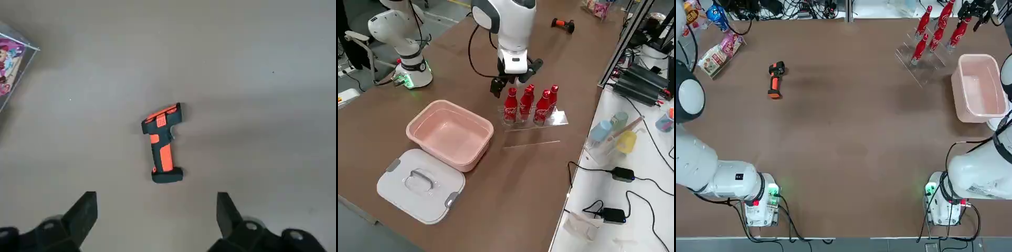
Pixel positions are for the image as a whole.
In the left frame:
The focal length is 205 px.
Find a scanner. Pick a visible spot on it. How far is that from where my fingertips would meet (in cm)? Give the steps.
Where the fingertips would meet: at (158, 195), depth ~ 15.6 cm
Scanner: at (162, 142), depth ~ 49.5 cm
Ahead = object depth - fingertip depth = 49.5 - 15.6 = 33.9 cm
Right of the fingertips ~ -0.7 cm
Down from the fingertips ~ -1.6 cm
Distance = sqrt(ahead**2 + right**2 + down**2) = sqrt(33.9**2 + (-0.7)**2 + (-1.6)**2) = 33.9 cm
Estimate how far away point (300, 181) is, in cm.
54.3
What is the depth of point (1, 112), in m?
0.516
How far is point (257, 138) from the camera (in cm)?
52.5
